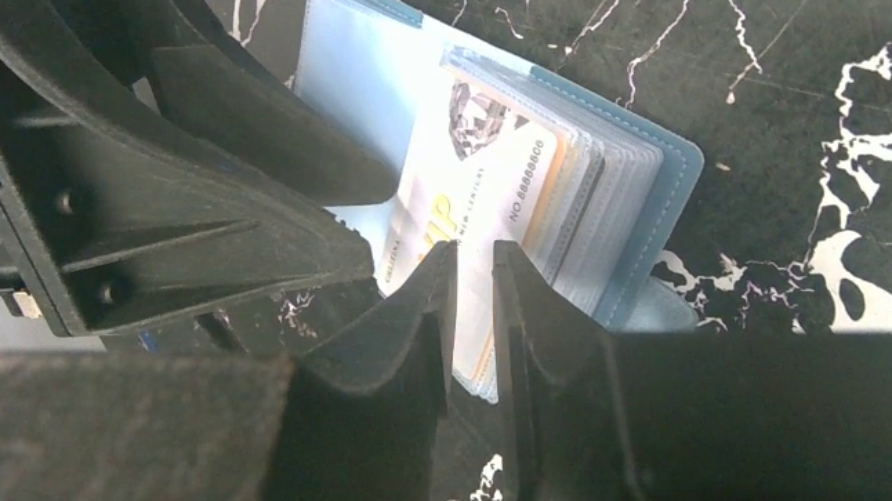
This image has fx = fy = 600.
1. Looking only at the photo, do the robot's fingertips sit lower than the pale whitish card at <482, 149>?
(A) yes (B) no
(A)
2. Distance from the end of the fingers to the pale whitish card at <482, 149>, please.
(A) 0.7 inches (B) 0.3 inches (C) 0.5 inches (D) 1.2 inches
(D)
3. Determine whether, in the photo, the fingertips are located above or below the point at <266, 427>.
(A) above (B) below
(A)
